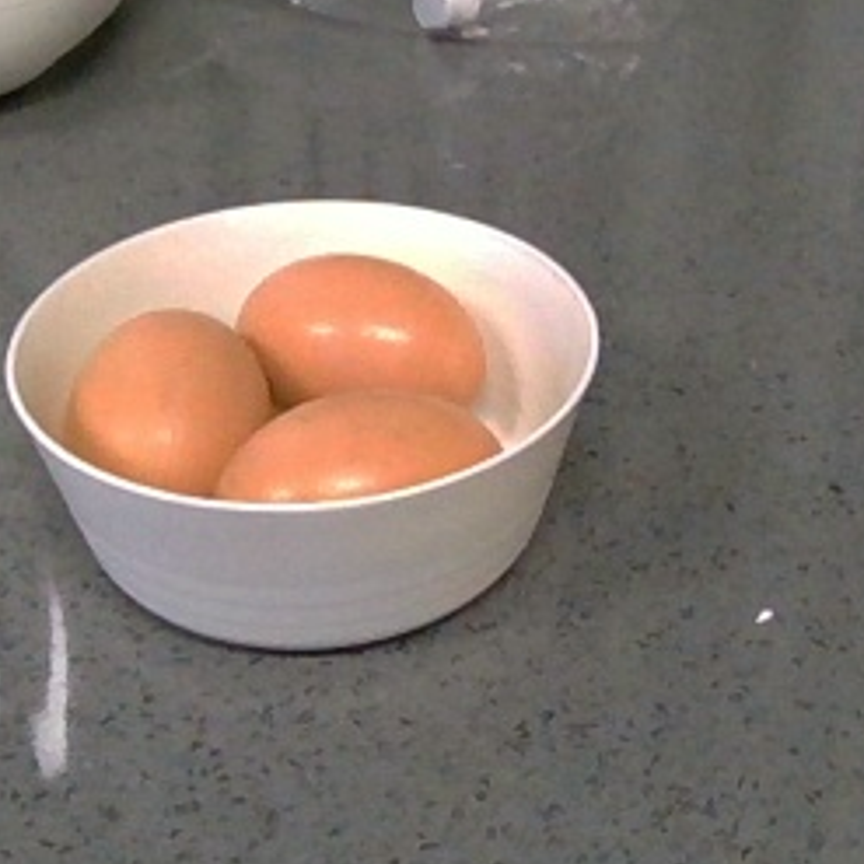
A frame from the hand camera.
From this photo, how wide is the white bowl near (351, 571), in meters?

0.105

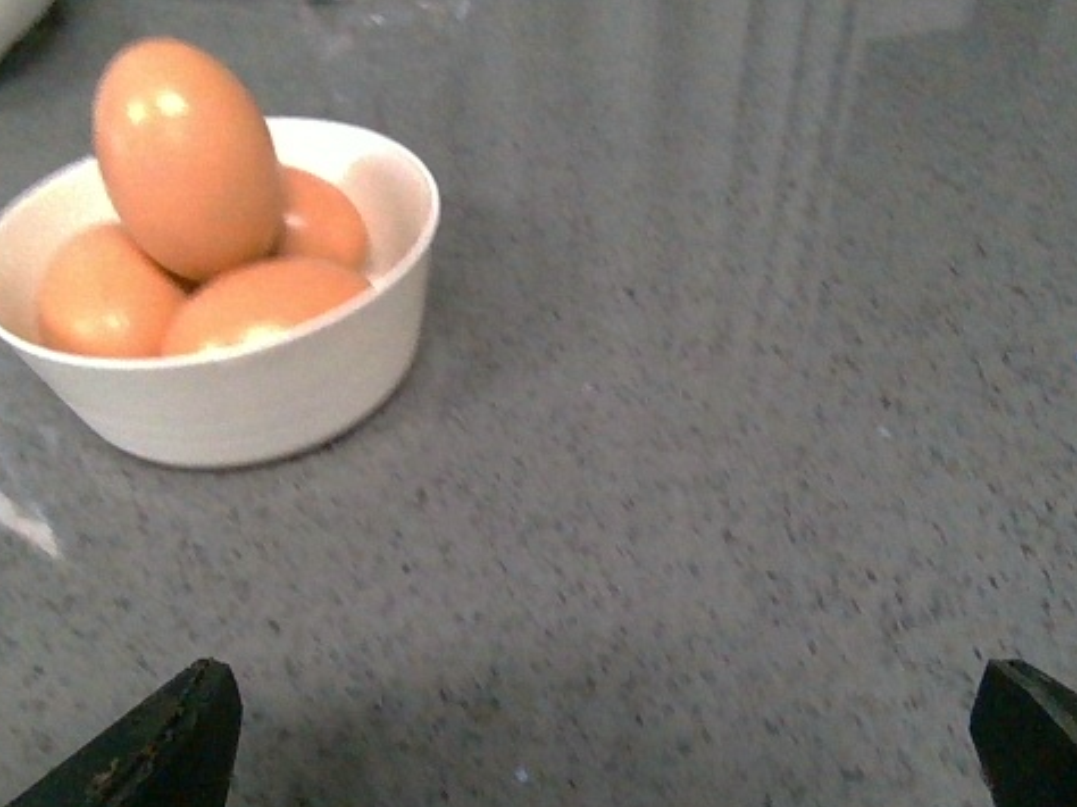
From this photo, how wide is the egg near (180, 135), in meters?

0.040

